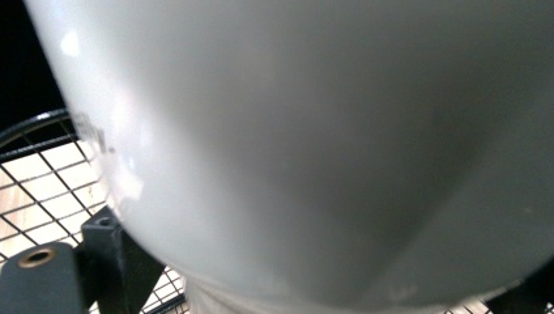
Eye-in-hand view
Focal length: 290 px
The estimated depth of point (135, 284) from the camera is 0.068 m.
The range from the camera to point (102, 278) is 0.065 m.
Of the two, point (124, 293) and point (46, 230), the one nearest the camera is point (124, 293).
